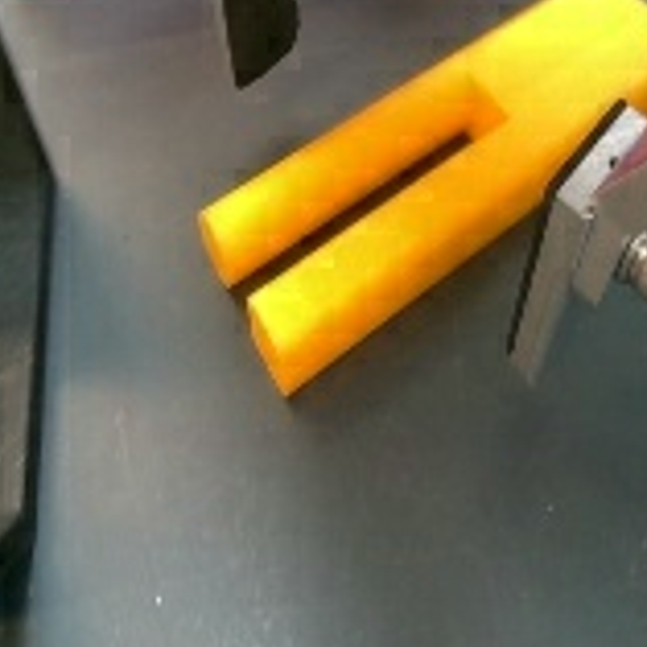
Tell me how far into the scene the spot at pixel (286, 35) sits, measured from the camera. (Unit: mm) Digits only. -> 177
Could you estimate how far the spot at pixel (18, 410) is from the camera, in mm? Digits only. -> 139
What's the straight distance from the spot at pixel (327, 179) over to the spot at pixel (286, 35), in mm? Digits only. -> 42
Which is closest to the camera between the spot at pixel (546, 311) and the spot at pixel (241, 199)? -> spot at pixel (546, 311)
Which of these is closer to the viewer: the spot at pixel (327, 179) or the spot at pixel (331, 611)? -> spot at pixel (331, 611)
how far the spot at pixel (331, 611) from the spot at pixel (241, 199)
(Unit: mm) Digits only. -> 71
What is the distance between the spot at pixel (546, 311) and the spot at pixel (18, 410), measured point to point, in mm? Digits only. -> 111
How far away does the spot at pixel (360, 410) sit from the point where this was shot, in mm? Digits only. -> 143
